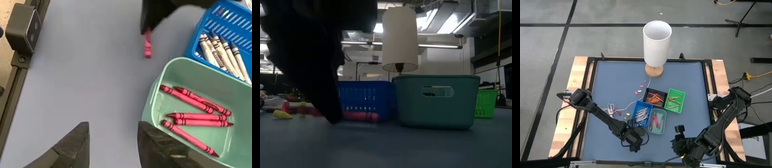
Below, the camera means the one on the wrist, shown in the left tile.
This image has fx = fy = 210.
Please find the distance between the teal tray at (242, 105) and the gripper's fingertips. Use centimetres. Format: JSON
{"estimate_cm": 26.7}
